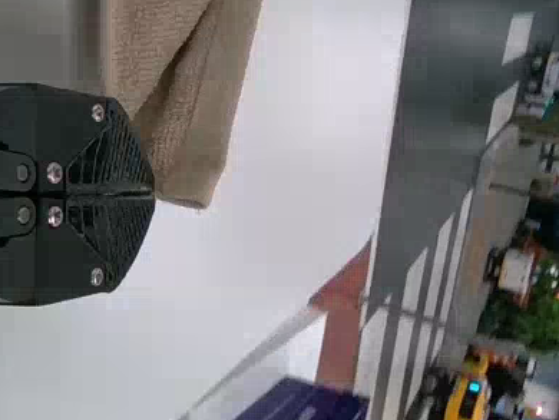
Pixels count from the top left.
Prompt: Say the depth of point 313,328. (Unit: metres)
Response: Looks like 2.271 m.

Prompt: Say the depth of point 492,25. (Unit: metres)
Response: Looks like 5.001 m.

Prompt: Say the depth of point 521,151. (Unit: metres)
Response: Looks like 8.705 m.

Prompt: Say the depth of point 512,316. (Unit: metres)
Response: Looks like 10.282 m.

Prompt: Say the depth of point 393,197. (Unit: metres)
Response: Looks like 3.595 m.

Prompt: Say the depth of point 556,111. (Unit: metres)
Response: Looks like 8.385 m.

